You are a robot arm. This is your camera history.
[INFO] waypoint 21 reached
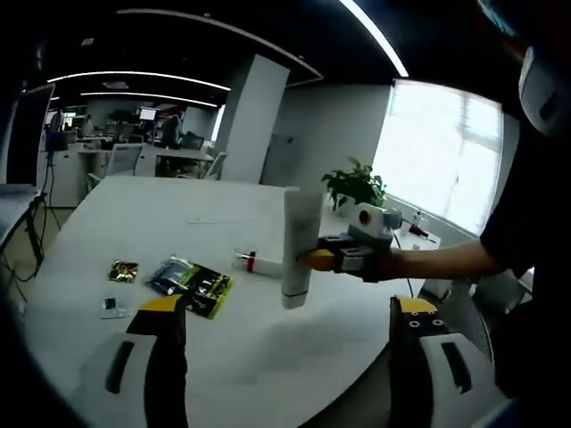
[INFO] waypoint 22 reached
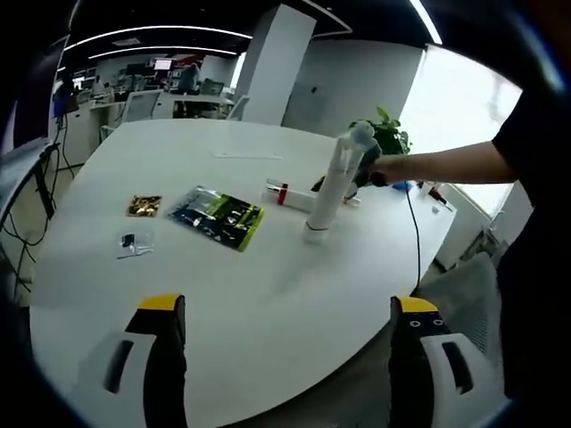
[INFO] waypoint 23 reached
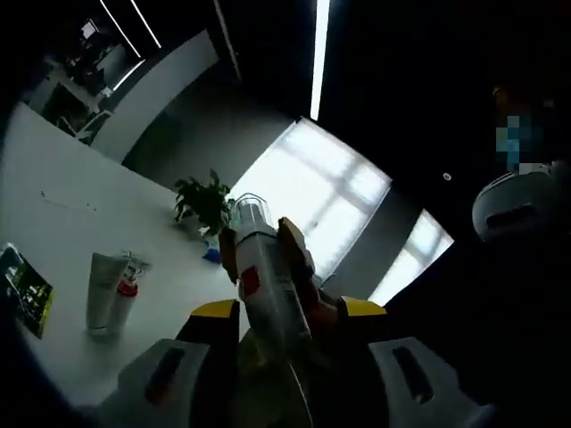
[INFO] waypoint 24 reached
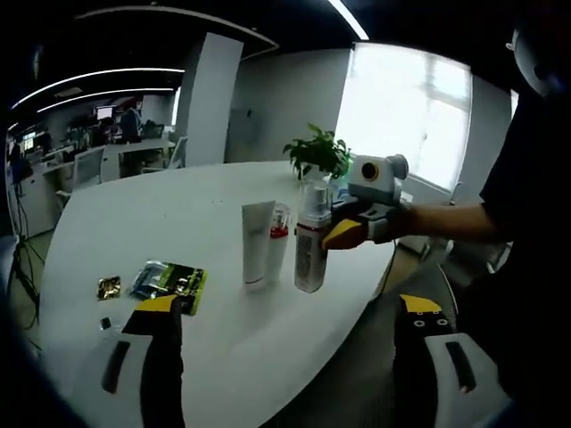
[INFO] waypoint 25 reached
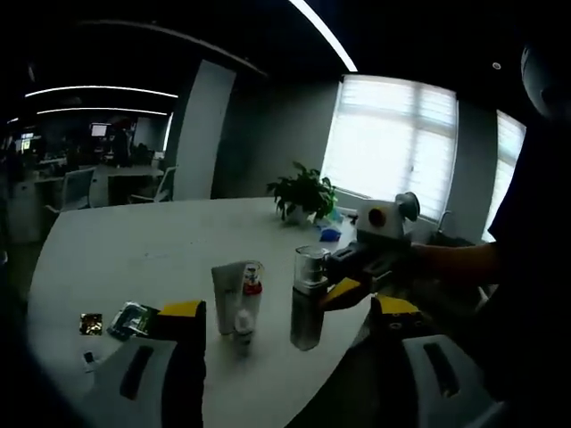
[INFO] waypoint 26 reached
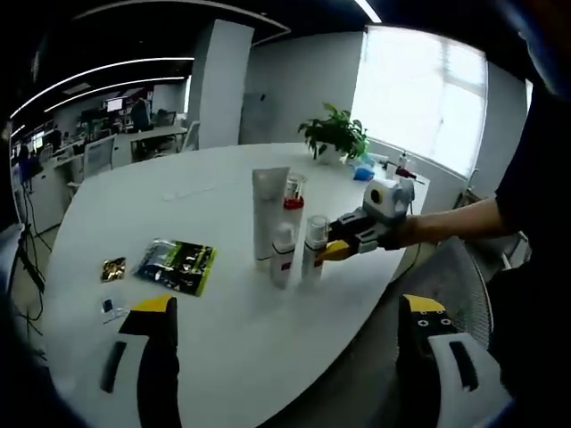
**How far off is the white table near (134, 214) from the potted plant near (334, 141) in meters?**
0.97

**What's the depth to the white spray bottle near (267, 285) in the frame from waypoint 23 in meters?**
0.10

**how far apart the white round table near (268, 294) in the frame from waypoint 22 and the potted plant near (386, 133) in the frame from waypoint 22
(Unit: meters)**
1.02

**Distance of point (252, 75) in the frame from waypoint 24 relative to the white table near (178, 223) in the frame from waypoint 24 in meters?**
3.69

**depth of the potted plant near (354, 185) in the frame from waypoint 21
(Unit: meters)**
1.02

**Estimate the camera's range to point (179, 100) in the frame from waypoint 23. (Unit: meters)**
2.77

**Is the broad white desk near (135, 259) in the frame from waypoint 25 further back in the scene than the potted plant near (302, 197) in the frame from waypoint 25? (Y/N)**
N

